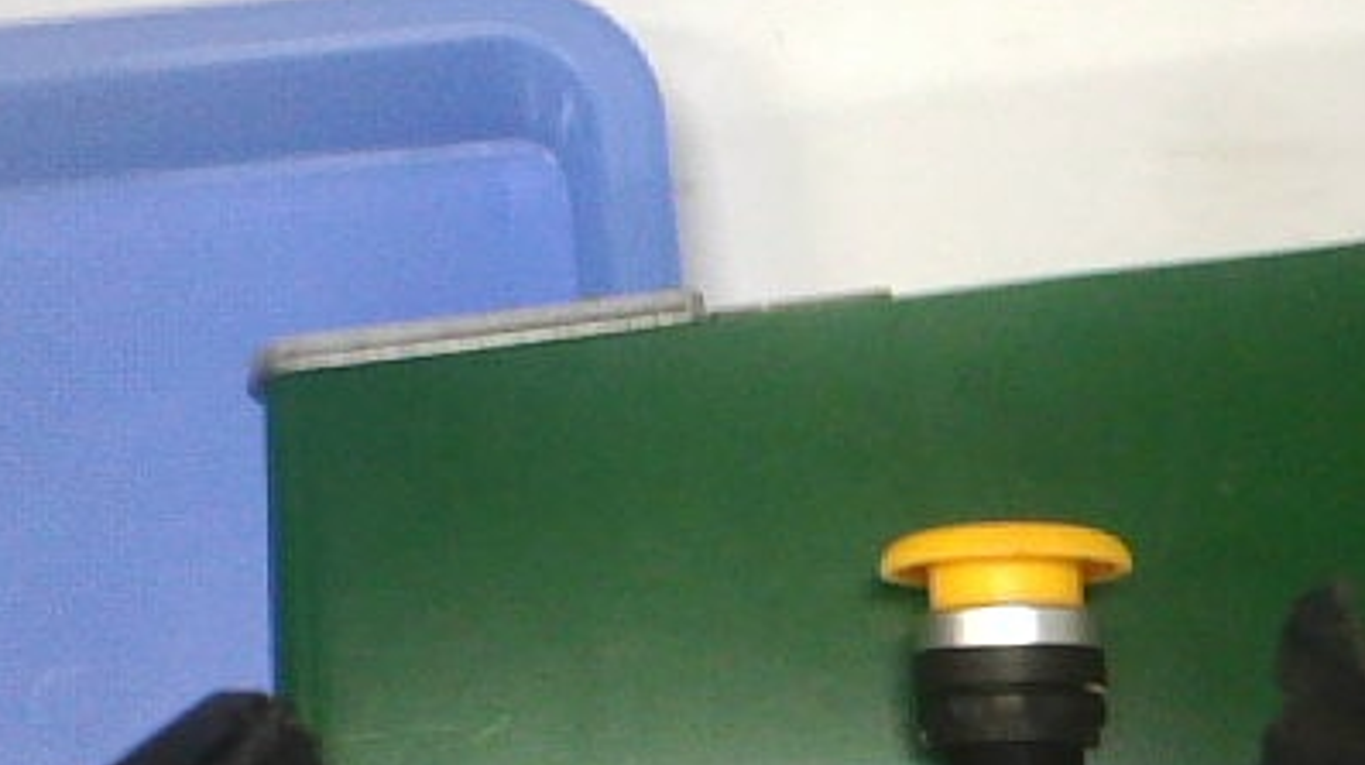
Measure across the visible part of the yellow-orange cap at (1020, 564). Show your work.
True size ~ 3.9 cm
Edges: (879, 571), (1129, 559)
Size in the image = sqrt((1129 - 879)**2 + (571 - 559)**2) = 250 px
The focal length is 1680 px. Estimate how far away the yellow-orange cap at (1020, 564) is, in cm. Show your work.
Distance from the camera = focal length * true size / size in the image = 1680 * 3.9 / 250 = 26.2 cm
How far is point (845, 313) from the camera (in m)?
0.288
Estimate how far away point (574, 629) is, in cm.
27.3
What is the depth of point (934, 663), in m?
0.258
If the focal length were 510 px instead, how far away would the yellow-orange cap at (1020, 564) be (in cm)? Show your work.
Distance from the camera = focal length * true size / size in the image = 510 * 3.9 / 250 = 8.0 cm
